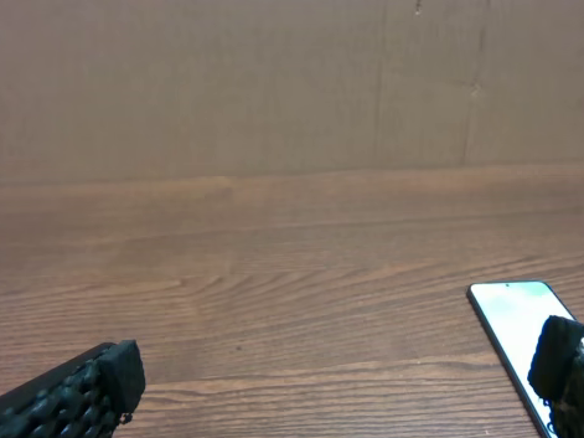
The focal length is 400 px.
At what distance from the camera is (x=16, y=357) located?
324mm

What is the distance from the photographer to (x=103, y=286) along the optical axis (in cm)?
39.7

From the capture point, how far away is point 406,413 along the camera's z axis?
0.856 feet

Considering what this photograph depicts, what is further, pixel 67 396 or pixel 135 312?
pixel 135 312

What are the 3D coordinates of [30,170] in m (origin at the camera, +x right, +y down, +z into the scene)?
(-0.372, -0.069, 0.604)

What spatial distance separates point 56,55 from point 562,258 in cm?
64.8

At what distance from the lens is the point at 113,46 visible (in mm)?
533

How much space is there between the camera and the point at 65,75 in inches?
21.52

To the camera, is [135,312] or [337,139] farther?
[337,139]

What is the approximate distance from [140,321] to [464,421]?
0.865ft

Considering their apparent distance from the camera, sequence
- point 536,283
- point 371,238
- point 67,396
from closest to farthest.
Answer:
point 67,396
point 536,283
point 371,238

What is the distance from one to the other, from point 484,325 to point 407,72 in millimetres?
379

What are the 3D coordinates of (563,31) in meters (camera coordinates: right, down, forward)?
(0.386, -0.267, 0.540)

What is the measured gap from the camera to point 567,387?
3.06 inches

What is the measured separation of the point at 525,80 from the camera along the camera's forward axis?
0.568 m

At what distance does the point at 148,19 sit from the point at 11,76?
0.193 m

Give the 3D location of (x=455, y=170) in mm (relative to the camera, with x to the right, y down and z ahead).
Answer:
(253, -75, 604)

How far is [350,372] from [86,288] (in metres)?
0.262

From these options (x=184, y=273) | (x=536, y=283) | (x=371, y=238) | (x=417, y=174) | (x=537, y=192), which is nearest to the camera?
(x=536, y=283)

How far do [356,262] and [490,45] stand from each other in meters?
0.384

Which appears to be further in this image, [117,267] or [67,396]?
[117,267]

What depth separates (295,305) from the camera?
1.179 feet

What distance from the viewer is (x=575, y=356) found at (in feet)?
0.247
